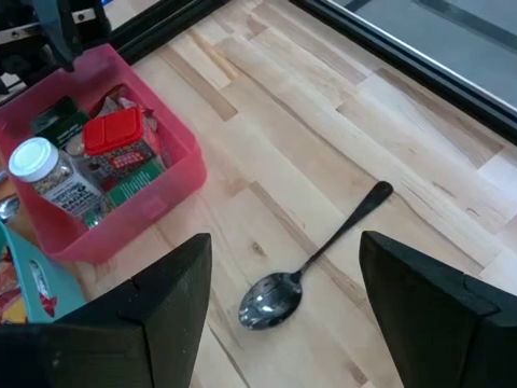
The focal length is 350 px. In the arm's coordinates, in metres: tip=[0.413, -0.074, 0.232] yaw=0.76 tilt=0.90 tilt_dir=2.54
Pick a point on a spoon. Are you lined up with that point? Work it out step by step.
Spoon: pixel (274, 300)
Where the gripper would land if lowered vertically: (338, 343)
Gap right in the picture: about -0.055 m
Gap up in the picture: about 0.037 m
Picture right, in the arm's axes = (cos(yaw), sin(yaw)) = (cos(0.76), sin(0.76)) = (0.725, 0.689)
Picture up, in the arm's axes = (-sin(yaw), cos(yaw)) = (-0.689, 0.725)
Move = gap right * picture right + gap up * picture up = -0.055 * (0.725, 0.689) + 0.037 * (-0.689, 0.725) = (-0.065, -0.011) m
Target = tip + move = (0.413, -0.074) + (-0.065, -0.011) = (0.348, -0.085) m
Length of the move = sqrt((-0.065)^2 + (-0.011)^2) = 0.066 m
Lined up (within 0.02 m)? 0.066 >= 0.02, so no
